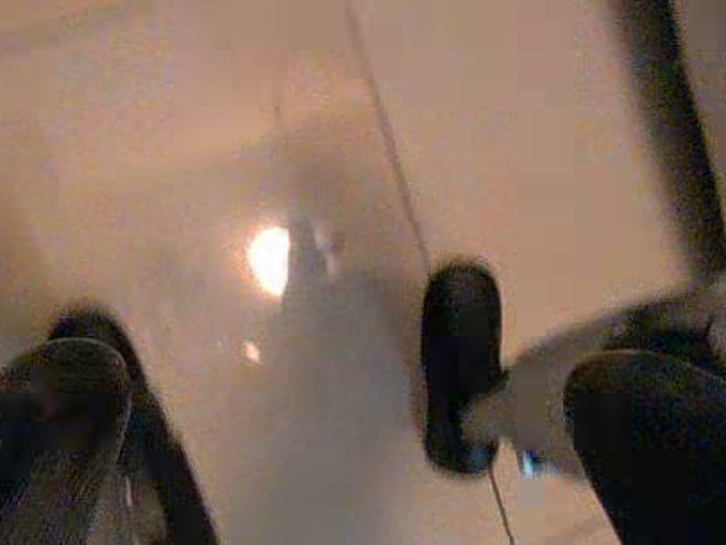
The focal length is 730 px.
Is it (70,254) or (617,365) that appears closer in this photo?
(617,365)

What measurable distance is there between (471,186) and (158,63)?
0.275 meters

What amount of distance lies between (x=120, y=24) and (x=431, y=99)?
0.840ft

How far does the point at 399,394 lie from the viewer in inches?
25.34

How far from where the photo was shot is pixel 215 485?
1.960 feet

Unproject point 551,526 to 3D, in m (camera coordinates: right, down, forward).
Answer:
(0.170, 0.231, 0.670)

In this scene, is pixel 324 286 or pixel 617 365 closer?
pixel 617 365

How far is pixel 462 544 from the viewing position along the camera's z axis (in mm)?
654

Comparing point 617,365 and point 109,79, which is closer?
point 617,365

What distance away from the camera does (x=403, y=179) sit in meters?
0.619

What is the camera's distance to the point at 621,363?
0.101 metres

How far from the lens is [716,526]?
7.6 centimetres

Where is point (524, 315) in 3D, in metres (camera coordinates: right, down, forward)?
(0.139, 0.038, 0.648)

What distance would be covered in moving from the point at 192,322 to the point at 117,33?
23.4cm

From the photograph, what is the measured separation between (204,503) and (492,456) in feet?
0.832

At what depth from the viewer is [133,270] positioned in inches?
22.35

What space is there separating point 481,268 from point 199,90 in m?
0.280

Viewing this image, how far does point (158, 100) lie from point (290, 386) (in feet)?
0.837

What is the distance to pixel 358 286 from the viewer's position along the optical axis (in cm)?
62.4

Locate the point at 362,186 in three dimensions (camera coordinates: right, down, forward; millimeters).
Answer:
(-2, -70, 612)

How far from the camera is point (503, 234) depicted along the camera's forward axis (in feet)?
2.108
